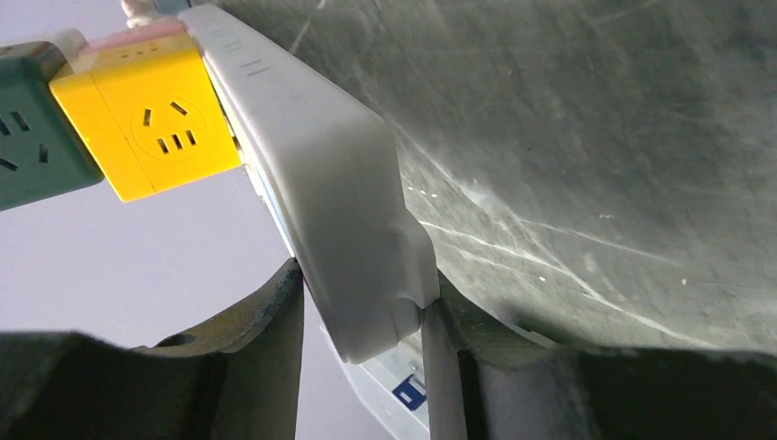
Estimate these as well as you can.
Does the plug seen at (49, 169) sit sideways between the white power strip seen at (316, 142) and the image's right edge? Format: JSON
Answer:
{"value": "no"}
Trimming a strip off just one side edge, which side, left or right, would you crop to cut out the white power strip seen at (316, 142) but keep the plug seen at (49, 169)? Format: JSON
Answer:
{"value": "right"}
